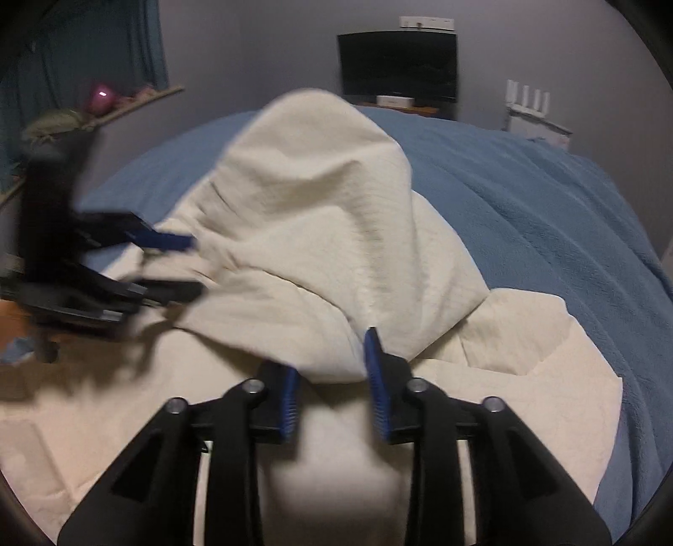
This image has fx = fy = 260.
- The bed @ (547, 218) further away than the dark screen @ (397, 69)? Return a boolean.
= false
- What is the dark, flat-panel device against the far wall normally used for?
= Watching programmes and videos
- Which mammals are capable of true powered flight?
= Bats are the only mammals capable of true powered flight.
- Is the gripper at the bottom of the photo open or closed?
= The gripper is open.
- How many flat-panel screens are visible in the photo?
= One
